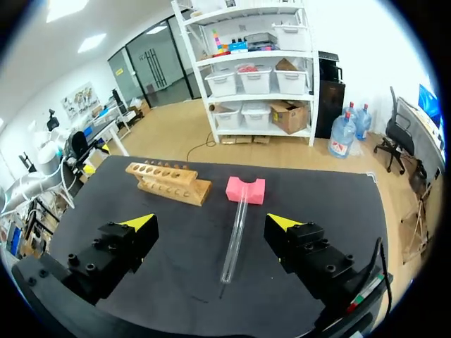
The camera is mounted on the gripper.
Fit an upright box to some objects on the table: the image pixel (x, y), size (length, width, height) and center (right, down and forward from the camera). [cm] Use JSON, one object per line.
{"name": "pink block", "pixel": [256, 193], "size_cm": [8.0, 4.2, 4.1], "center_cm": [4.7, 5.1, 32.7]}
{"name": "wooden test tube rack", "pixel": [157, 182], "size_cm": [23.6, 6.5, 8.6], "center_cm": [-16.1, 3.6, 36.4]}

